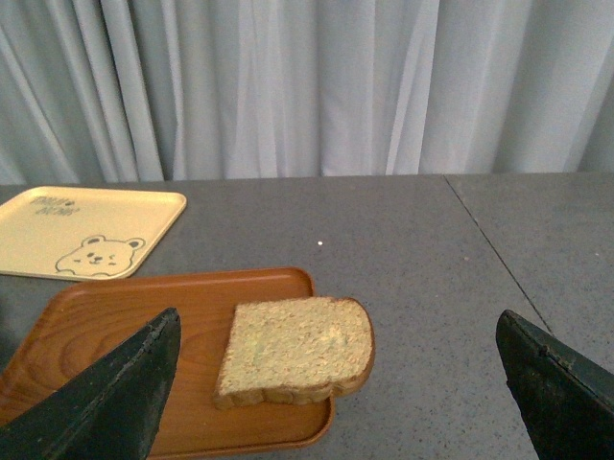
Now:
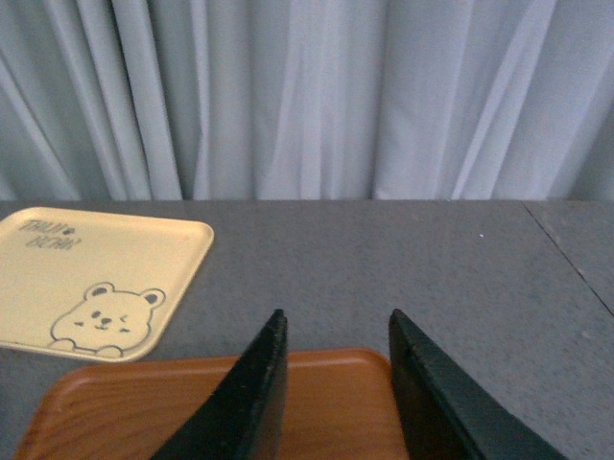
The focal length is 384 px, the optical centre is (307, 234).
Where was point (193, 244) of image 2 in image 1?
[168, 208]
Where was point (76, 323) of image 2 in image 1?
[75, 260]
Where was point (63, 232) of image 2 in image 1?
[65, 204]
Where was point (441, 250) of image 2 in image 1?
[369, 209]
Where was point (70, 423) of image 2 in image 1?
[70, 316]
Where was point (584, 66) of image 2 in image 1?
[470, 61]
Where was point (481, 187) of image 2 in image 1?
[409, 164]
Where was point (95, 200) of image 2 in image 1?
[91, 183]
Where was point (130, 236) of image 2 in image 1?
[120, 205]
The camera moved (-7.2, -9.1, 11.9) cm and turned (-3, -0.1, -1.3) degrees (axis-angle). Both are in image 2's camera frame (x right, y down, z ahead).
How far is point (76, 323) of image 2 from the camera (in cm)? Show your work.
Same point in image 1: (75, 260)
Lens distortion: small
Corrected for the turn = (75, 260) rotated by (3, 0.1, 1.3) degrees = (76, 235)
Disparity in y = 235 − 323 = -88 px
Pixels from centre = 235 − 234 = 1 px
Depth = (focal length × move down − pixels from centre × move ahead) ÷ disparity = (384 × (-9.1) − 1 × 11.9) ÷ (-88) = (-3494.4 − 11.9) ÷ (-88) = -3506.3 ÷ (-88) = 39.8 cm
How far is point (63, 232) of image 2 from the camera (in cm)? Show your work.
Same point in image 1: (65, 204)
Lens distortion: small
Corrected for the turn = (65, 204) rotated by (3, 0.1, 1.3) degrees = (65, 178)
Disparity in y = 178 − 232 = -54 px
Pixels from centre = 178 − 234 = -56 px
Depth = (focal length × move down − pixels from centre × move ahead) ÷ disparity = (384 × (-9.1) − (-56) × 11.9) ÷ (-54) = (-3494.4 − (-666.4)) ÷ (-54) = -2828 ÷ (-54) = 52.4 cm
